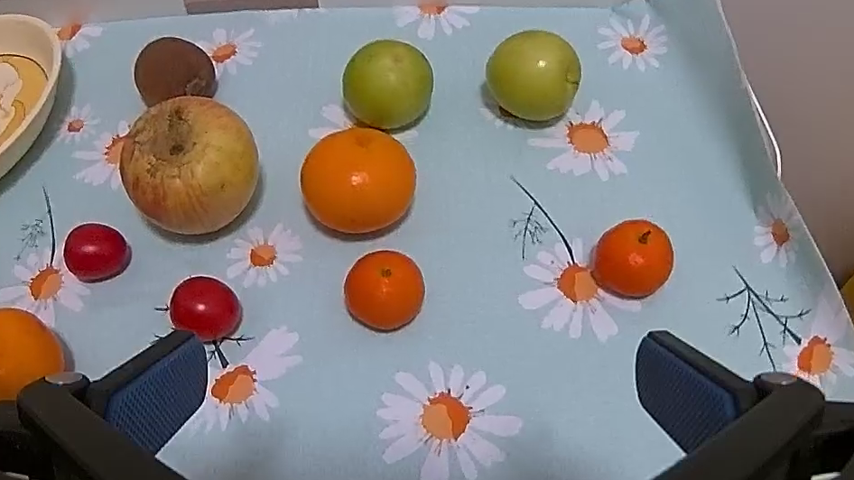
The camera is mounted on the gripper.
**Question:** Quick check: width of the green fruit at x=534, y=72 in metres? Leave out the unit.
**Answer:** 0.054

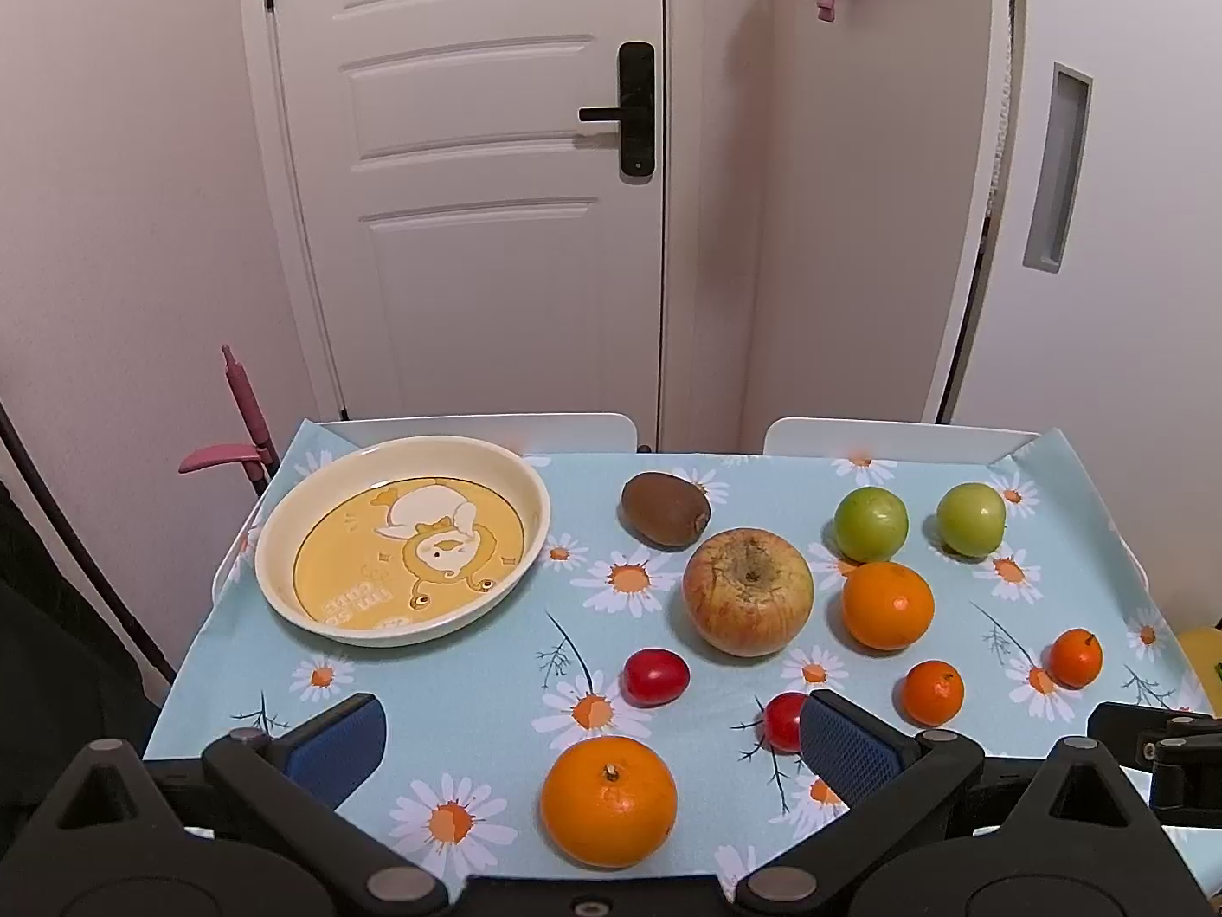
**Question:** Quick check: width of the yellow-brown apple in metres? Leave out the unit.
**Answer:** 0.071

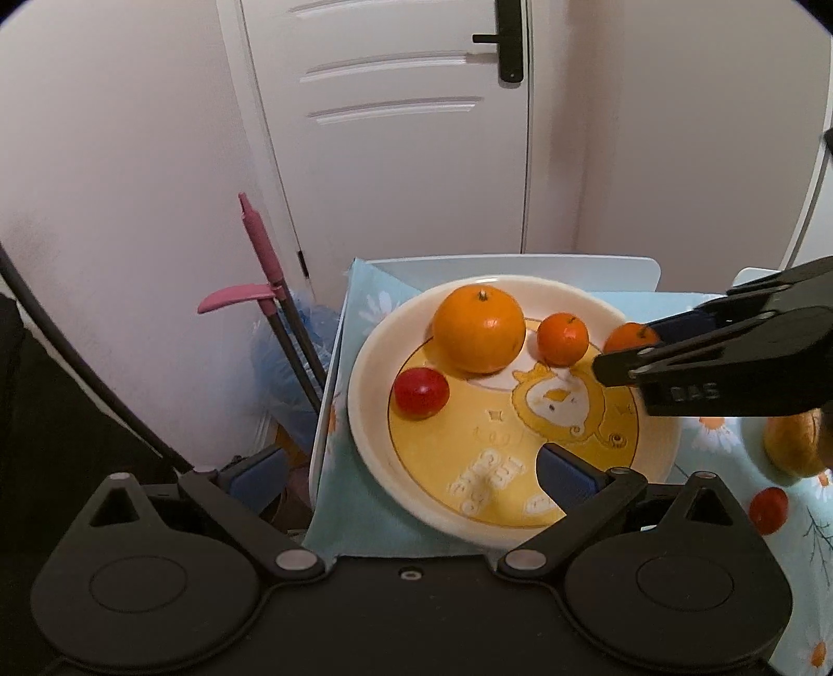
**Question:** Quick check: width of the small red fruit at x=420, y=390 in metres? Leave out the unit.
**Answer:** 0.034

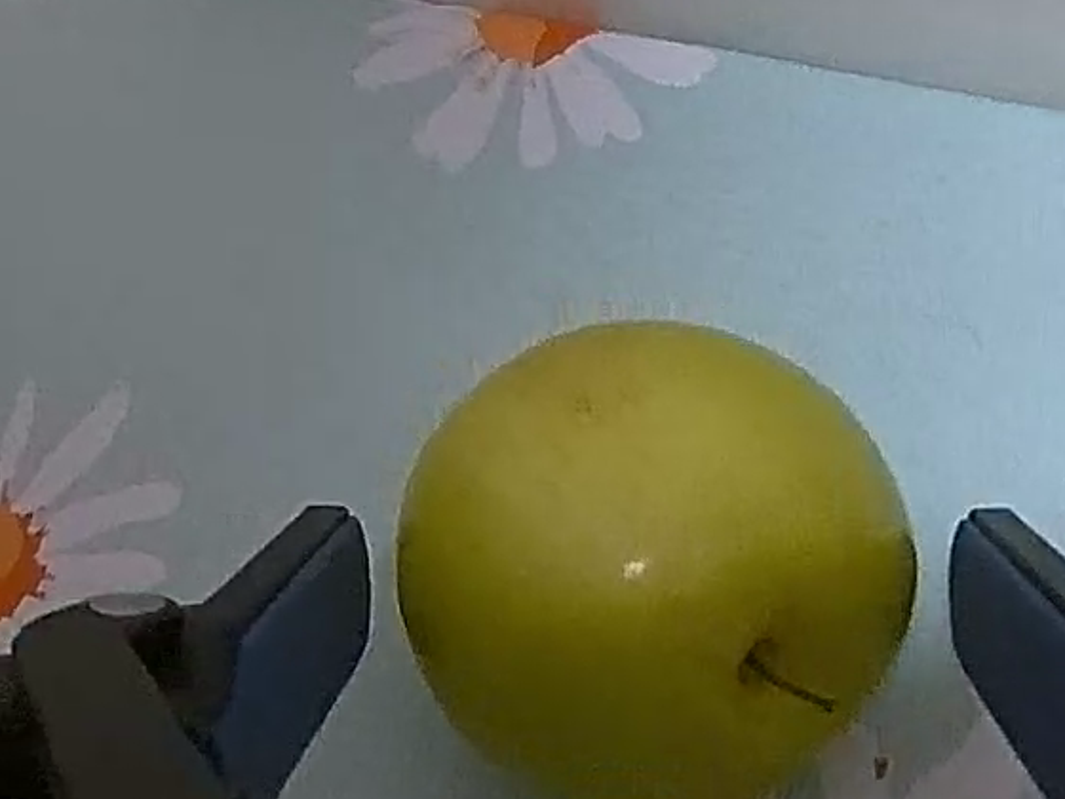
**Question:** Quick check: width of the green apple at x=655, y=545 in metres? Leave out the unit.
**Answer:** 0.048

